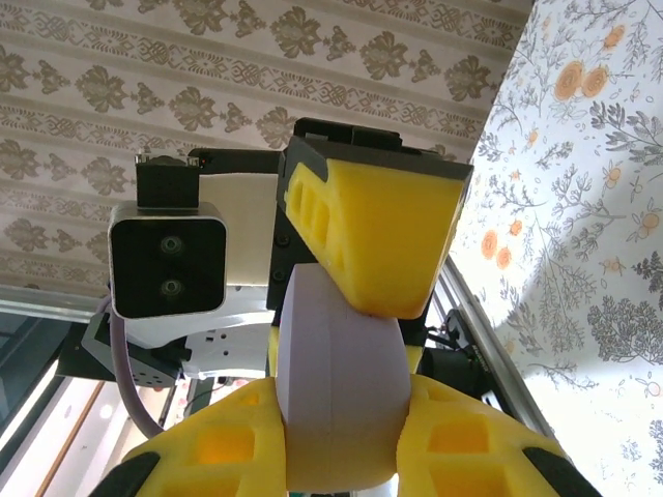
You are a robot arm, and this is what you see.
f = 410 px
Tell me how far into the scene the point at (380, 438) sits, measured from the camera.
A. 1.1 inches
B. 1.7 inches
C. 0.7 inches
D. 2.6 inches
D.

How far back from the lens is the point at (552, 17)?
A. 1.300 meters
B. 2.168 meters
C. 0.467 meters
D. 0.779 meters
C.

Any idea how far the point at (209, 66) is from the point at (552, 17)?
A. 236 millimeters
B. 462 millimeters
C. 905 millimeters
B.

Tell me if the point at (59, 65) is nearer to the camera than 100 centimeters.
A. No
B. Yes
B.

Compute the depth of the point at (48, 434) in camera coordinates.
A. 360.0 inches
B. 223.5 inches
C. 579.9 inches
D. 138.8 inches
D.

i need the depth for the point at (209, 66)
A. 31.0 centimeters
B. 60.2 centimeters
B.

